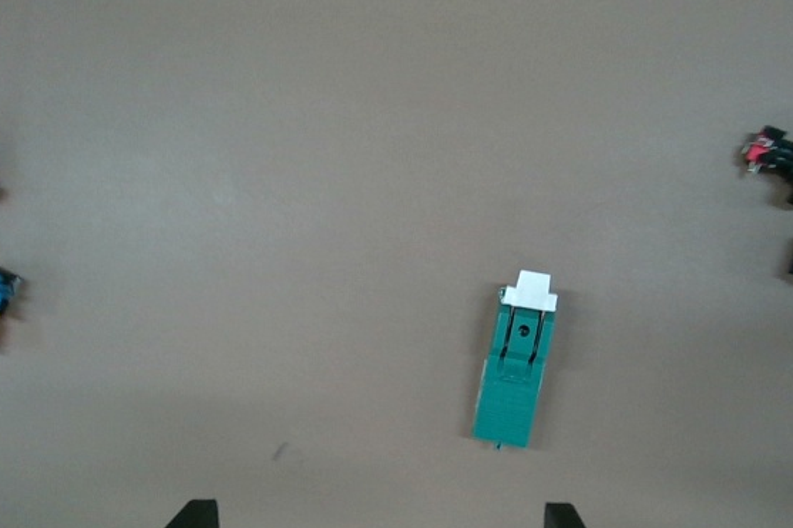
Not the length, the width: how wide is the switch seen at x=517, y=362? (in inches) About 1.7 inches
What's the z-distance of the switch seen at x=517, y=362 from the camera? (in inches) About 16.4 inches
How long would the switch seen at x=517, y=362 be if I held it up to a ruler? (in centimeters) About 13.6 centimeters
